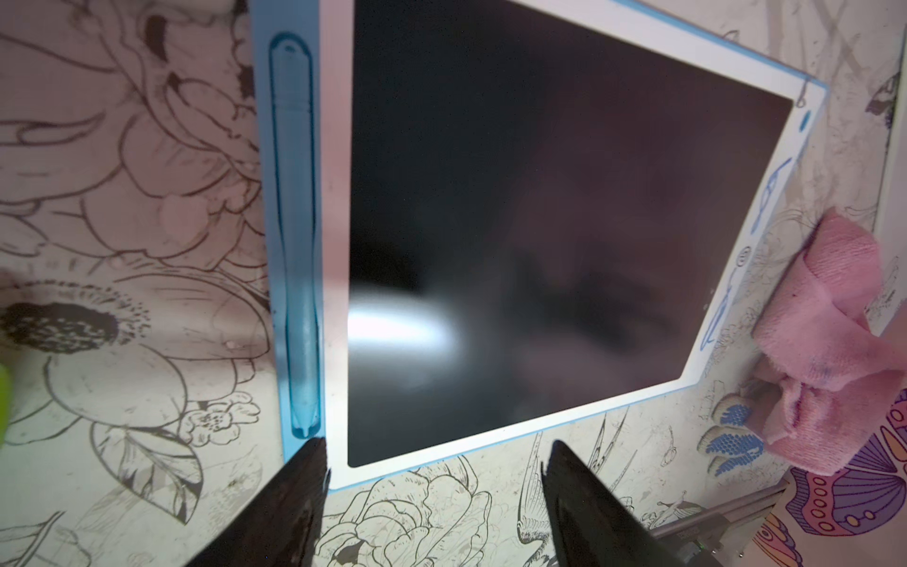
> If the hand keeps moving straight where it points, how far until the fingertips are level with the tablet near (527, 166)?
0.063 metres
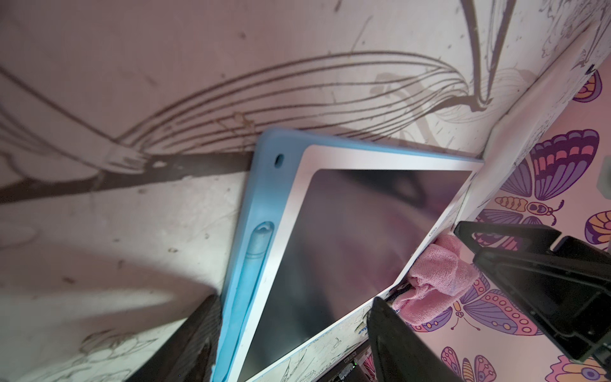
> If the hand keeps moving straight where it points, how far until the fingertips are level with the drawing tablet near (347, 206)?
0.027 metres
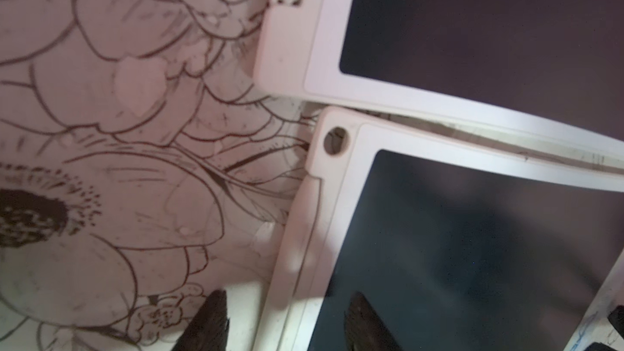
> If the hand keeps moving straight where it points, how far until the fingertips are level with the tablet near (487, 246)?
0.030 metres
